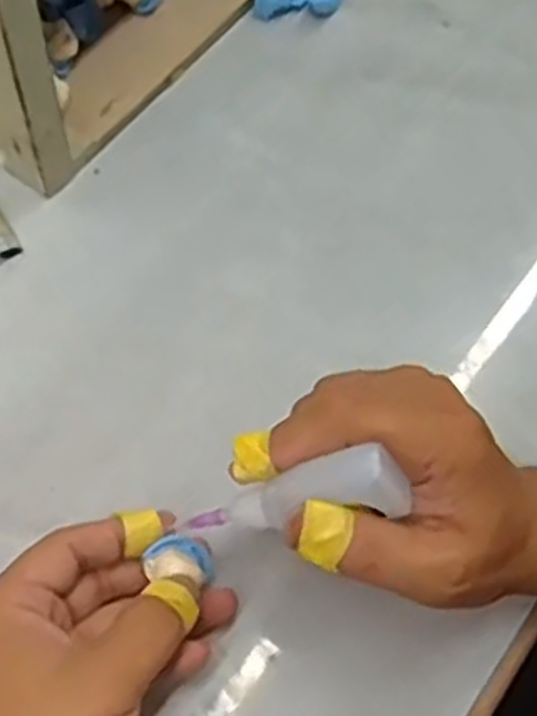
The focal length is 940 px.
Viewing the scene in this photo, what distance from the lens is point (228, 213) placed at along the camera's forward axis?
50.6 cm

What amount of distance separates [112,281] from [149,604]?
192 millimetres

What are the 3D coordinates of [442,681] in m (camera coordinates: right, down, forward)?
(0.075, 0.140, 0.404)

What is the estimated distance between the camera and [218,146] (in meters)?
0.522

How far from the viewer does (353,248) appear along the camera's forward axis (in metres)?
0.496

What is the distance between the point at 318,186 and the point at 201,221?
0.067 metres

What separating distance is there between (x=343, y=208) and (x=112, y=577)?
23.4 centimetres

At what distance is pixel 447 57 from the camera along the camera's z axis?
55.8 cm

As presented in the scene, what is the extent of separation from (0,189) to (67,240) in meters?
0.046

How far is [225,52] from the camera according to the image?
0.543m

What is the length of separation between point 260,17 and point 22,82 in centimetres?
18.3

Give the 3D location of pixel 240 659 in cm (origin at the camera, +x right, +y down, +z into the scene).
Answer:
(-1.2, 13.1, 40.2)

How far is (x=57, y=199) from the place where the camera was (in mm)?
502

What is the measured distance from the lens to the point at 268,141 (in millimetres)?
524

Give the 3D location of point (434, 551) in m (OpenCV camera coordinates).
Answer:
(0.059, 0.070, 0.336)

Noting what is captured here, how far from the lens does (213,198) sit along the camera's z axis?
0.509 meters

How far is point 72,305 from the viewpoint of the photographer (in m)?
0.477
